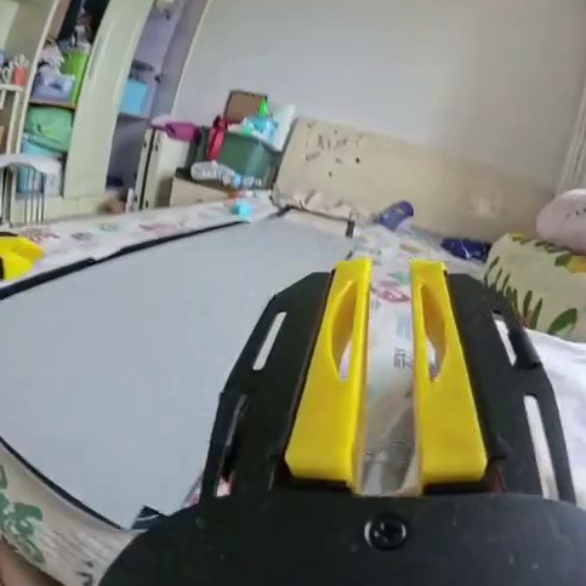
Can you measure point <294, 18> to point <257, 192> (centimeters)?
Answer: 186 centimeters
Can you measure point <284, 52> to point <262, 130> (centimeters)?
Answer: 88 centimeters
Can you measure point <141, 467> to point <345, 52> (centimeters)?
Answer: 337 centimeters
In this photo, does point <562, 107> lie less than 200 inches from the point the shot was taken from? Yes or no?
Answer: Yes
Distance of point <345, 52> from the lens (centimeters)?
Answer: 268 centimeters
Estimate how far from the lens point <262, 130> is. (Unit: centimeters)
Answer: 281 centimeters
